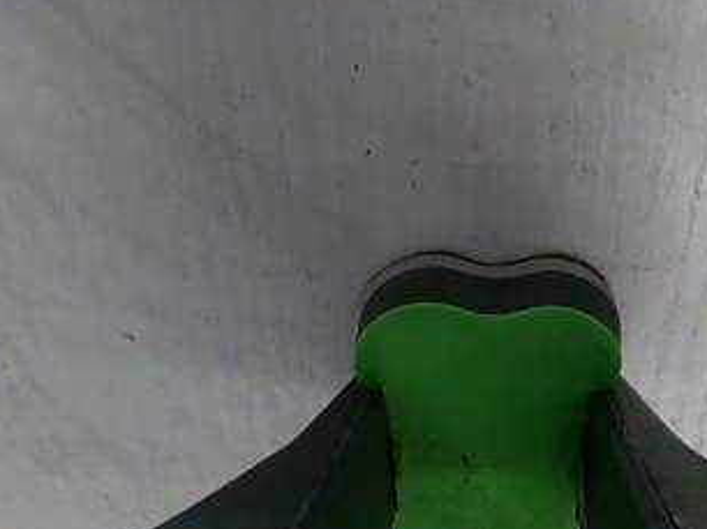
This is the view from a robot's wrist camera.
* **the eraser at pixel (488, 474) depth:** 13.7 centimeters
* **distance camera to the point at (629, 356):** 14.1 centimeters
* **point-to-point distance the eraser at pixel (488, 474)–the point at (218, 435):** 5.0 centimeters
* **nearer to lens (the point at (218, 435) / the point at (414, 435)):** the point at (414, 435)
